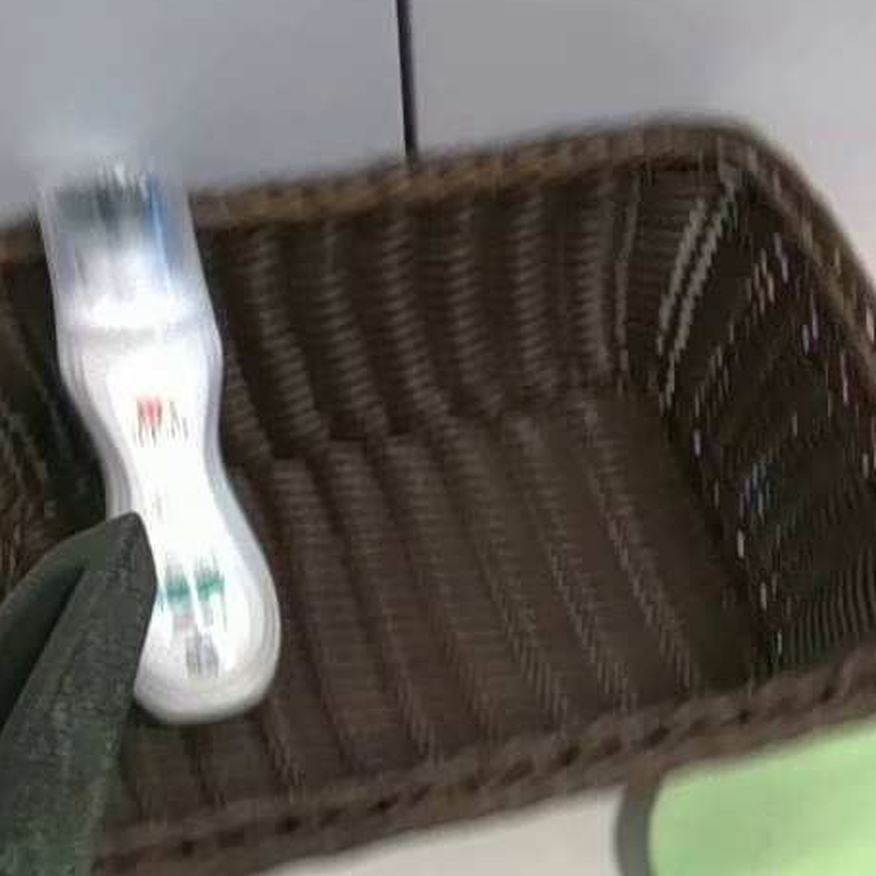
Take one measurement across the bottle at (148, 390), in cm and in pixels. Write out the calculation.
Physical size ≈ 15.4 cm
Edges: (98, 168), (223, 718)
Size in pixels = √((223 − 98)² + (718 − 168)²) = 564 px
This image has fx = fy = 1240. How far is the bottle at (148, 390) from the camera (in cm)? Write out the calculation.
Depth = focal length × physical size ÷ size in pixels = 1240 × 15.4 ÷ 564 = 33.9 cm
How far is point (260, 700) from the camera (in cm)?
39.2
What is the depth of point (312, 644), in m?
0.401
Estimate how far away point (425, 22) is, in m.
0.336
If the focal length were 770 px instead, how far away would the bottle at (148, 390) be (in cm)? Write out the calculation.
Depth = focal length × physical size ÷ size in pixels = 770 × 15.4 ÷ 564 = 21.0 cm
